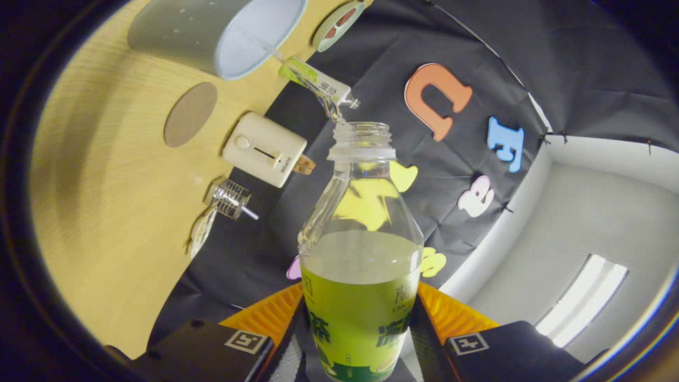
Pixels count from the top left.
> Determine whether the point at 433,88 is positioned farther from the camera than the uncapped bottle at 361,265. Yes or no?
Yes.
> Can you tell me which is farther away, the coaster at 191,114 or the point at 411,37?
Out of the coaster at 191,114 and the point at 411,37, the one further from the camera is the point at 411,37.
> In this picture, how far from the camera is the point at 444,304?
The point at 444,304 lies at roughly 97 millimeters from the camera.
